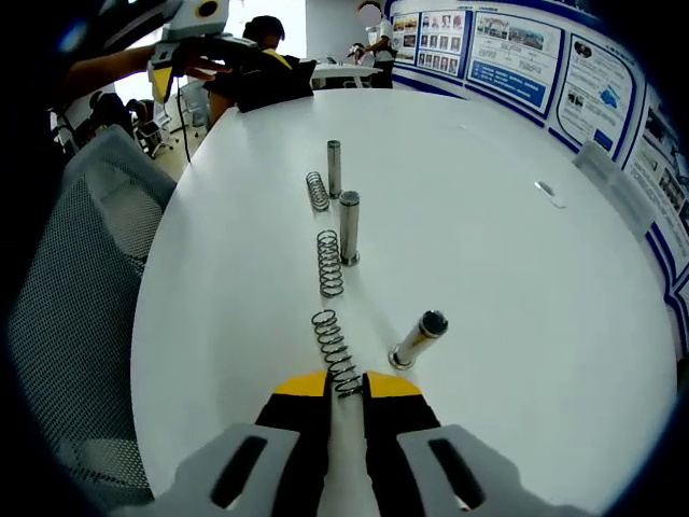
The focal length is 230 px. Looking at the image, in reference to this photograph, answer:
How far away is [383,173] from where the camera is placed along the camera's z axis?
9.74 inches

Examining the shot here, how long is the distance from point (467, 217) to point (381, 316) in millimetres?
145

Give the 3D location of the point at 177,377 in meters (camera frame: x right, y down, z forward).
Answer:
(-0.118, 0.076, 0.110)

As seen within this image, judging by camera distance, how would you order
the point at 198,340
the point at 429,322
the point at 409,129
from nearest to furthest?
the point at 429,322, the point at 198,340, the point at 409,129

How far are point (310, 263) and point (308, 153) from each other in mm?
189

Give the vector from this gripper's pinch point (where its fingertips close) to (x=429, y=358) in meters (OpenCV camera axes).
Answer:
(0.046, -0.005, 0.002)

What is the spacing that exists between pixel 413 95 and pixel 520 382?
0.85m

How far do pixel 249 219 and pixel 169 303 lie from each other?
0.11 meters

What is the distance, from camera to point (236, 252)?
6.86 inches

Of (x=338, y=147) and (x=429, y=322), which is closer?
(x=429, y=322)

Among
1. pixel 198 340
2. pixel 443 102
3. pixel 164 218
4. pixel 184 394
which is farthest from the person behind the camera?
pixel 443 102

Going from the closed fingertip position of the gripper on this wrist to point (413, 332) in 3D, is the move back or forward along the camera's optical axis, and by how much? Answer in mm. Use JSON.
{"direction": "back", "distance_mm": 33}

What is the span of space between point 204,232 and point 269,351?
0.14m

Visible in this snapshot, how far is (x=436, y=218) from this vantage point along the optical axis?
20.3 cm

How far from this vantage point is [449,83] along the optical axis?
203.8 cm

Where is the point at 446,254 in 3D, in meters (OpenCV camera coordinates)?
(0.081, -0.010, 0.177)

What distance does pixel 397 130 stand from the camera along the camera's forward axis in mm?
343

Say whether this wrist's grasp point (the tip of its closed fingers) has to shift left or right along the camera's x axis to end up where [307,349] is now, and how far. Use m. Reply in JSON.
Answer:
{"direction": "left", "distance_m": 0.029}

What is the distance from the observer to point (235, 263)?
16.8 cm

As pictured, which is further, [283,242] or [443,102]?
[443,102]

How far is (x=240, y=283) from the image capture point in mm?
157

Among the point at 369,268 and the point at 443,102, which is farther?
the point at 443,102

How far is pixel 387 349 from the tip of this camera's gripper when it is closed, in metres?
0.02

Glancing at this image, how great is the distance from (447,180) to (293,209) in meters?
0.19

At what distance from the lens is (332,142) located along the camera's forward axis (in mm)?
173

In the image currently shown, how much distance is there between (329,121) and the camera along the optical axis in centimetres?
37.0

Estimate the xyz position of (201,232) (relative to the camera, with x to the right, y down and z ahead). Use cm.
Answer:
(-14.6, -3.4, 19.0)
